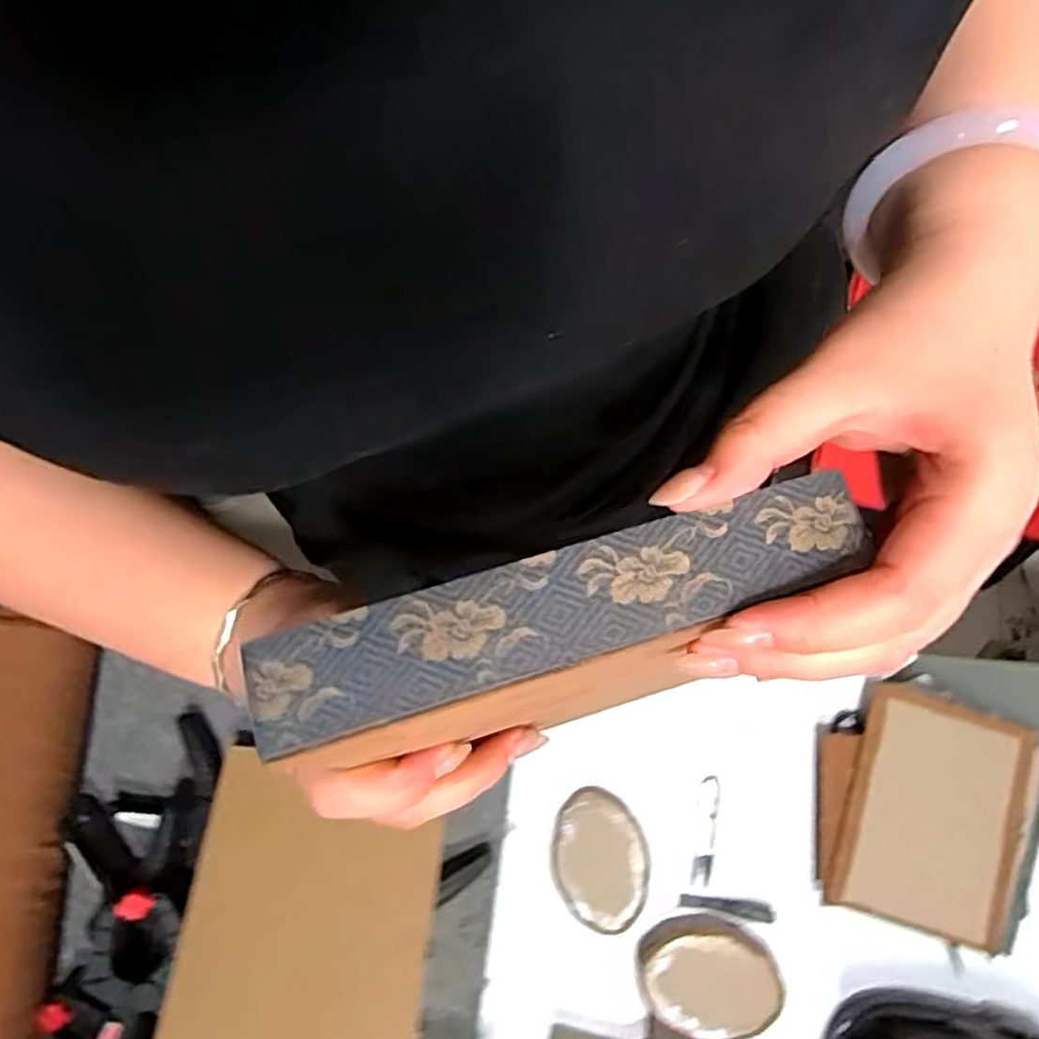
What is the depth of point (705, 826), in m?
0.695
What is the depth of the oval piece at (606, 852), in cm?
69.7
